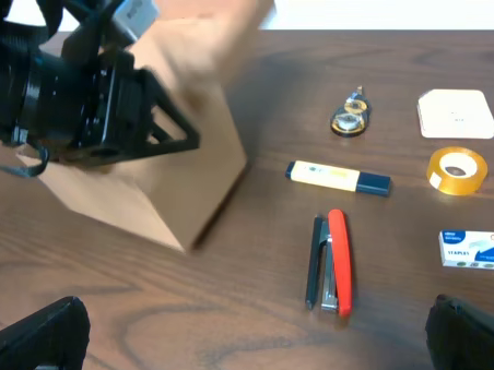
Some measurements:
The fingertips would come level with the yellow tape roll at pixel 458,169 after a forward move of 28 cm.
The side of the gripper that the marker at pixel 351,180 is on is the right.
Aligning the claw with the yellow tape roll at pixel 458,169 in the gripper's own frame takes 22 cm right and 6 cm down.
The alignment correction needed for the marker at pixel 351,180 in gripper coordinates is 11 cm right and 8 cm down.
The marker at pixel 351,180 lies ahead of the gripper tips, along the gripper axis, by 29 cm.
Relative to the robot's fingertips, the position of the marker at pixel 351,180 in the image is higher.
